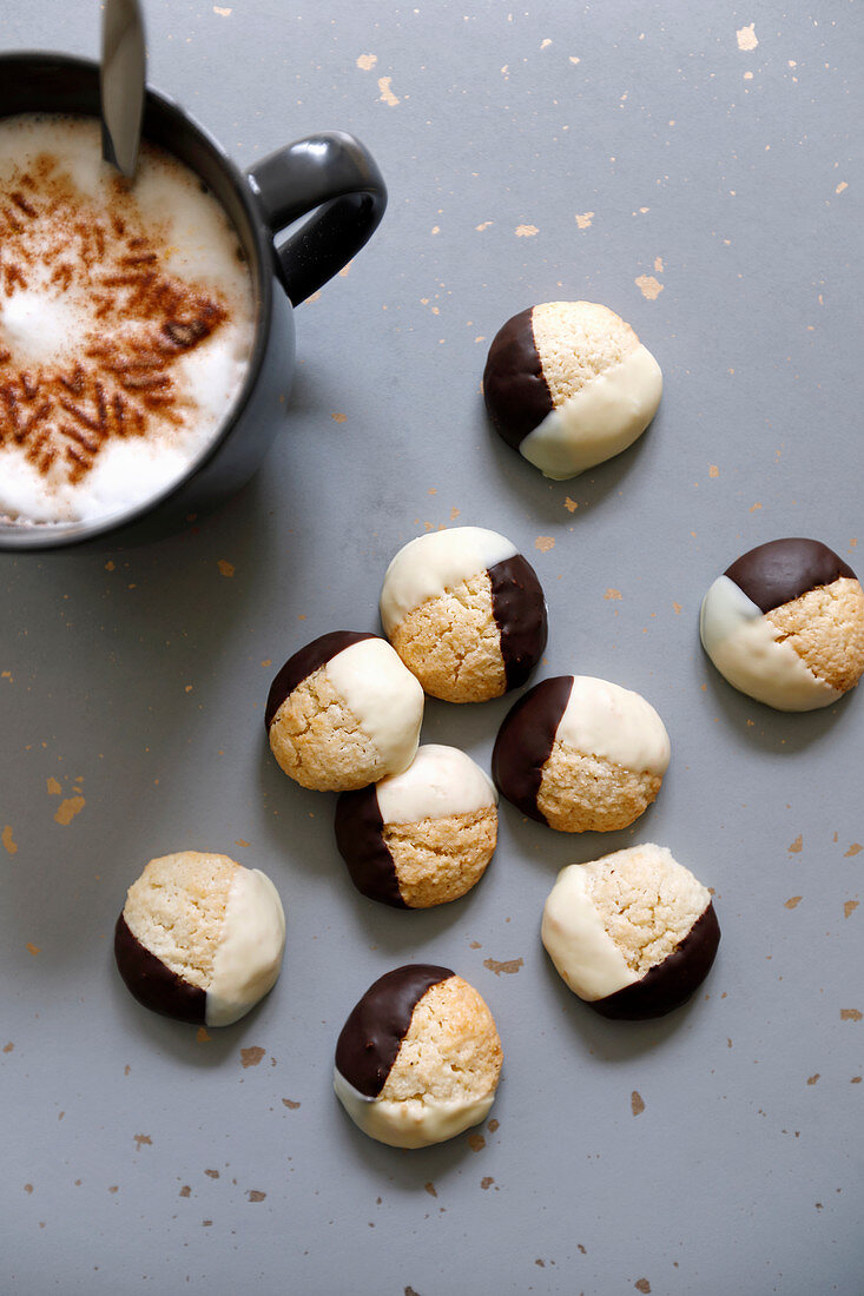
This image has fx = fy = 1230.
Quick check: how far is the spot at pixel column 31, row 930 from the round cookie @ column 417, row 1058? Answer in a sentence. I'd say 99 millimeters.
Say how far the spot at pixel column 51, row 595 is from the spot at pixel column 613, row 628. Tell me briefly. 137 millimeters
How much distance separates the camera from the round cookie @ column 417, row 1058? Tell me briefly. Maybe 281 millimeters.
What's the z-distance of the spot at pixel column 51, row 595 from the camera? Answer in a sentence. I'd say 299 millimeters.
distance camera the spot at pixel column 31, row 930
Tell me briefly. Roughly 299 millimeters from the viewpoint.
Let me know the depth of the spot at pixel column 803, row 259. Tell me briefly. 306 millimeters, roughly.
